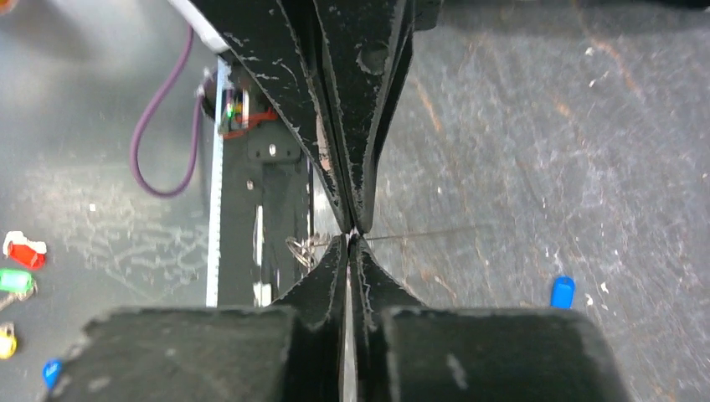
The side-to-side move that centers the gripper on the blue key seen at (563, 288) is 25 cm right.
Along where the gripper points, the separation between its tips and the blue key seen at (563, 288) is 11 cm.
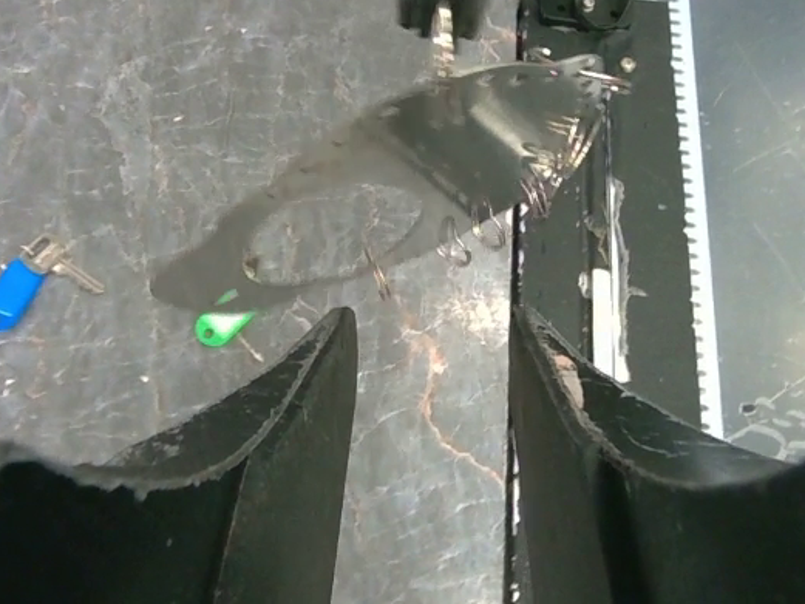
The side-to-side move that centers the gripper on the blue-headed key seen at (44, 260) is 23 cm left.
Along where the gripper points, the separation between its tips and the blue-headed key seen at (44, 260) is 16 cm.
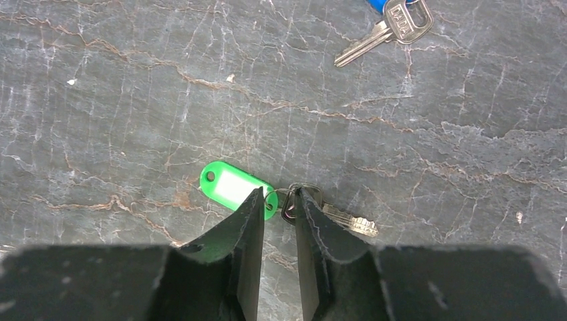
The side-to-side move that centers the gripper on the grey metal key seen at (396, 28) is 6 cm right.
Along where the gripper points, the separation between its tips and the grey metal key seen at (396, 28) is 7 cm.
